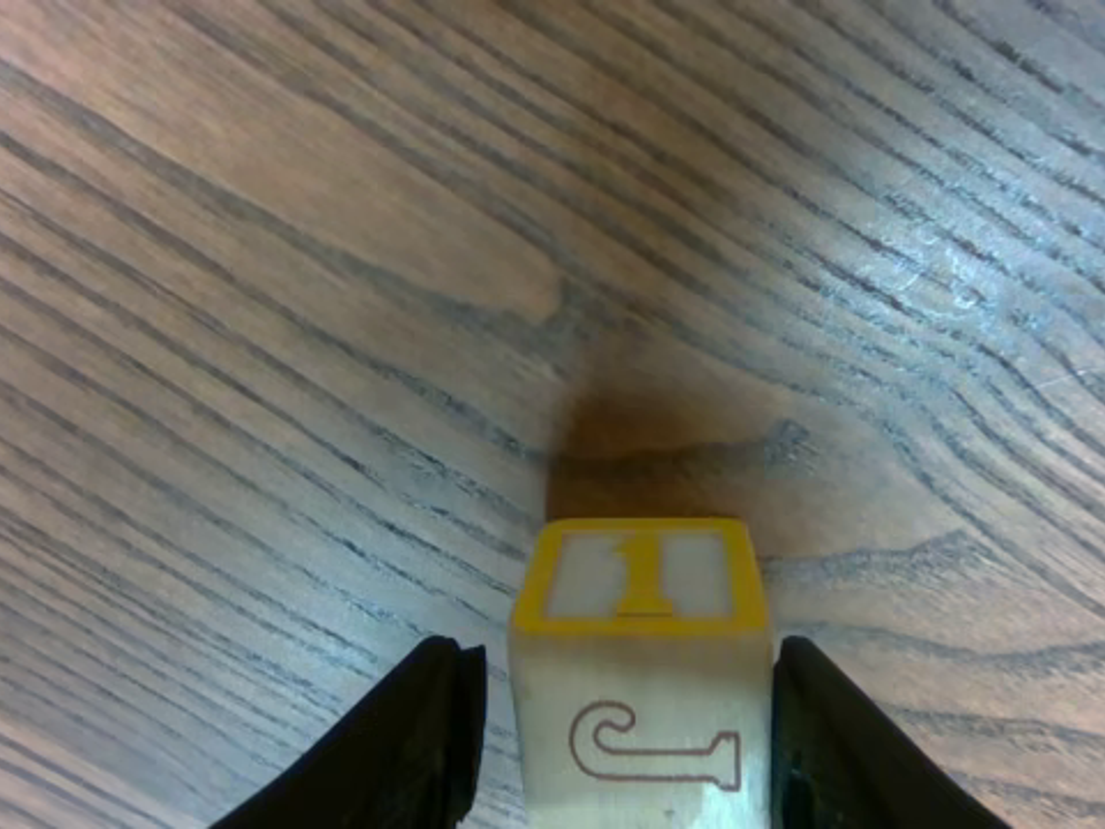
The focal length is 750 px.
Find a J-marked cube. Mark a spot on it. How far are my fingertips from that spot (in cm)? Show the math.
Where the fingertips would meet: at (594, 681), depth ≈ 9.5 cm
J-marked cube: at (641, 641), depth ≈ 8.0 cm
Forward = object depth − fingertip depth = 8.0 − 9.5 = -1.5 cm
Right of the fingertips ≈ 0.5 cm
Down from the fingertips ≈ -1.0 cm
Straight-line distance = √(forward² + right² + down²) = √((-1.5)² + 0.5² + (-1.0)²) = 1.9 cm
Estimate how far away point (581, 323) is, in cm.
10.4
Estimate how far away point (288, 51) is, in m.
0.097
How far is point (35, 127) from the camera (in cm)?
10.2
